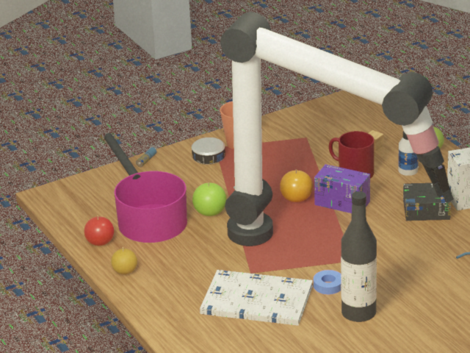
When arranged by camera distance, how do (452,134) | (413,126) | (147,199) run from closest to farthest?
1. (413,126)
2. (147,199)
3. (452,134)

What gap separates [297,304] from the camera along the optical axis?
3.644 m

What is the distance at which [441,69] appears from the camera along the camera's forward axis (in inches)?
238.37

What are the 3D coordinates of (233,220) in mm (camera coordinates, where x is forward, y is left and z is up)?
(3900, 4, -104)

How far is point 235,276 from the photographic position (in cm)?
374.4

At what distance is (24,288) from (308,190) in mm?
1308

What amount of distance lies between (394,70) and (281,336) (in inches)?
104.00

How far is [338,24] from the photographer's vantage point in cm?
639.8

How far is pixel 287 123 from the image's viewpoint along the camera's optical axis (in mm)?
4352

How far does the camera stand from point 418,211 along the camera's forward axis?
12.865 ft

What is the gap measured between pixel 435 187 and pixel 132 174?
0.771 metres

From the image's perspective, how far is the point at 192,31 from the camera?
6398 millimetres

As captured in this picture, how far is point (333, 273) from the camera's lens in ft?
12.236

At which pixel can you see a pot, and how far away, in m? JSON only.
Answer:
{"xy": [148, 201], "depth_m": 4.031}

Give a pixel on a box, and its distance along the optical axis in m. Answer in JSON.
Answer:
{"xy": [424, 203], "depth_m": 3.909}

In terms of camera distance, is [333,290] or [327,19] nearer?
[333,290]

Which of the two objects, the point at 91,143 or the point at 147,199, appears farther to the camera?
the point at 91,143

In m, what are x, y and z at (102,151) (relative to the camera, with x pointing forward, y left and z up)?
(5.650, 0.451, 0.086)

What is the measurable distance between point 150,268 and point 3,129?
6.953 ft
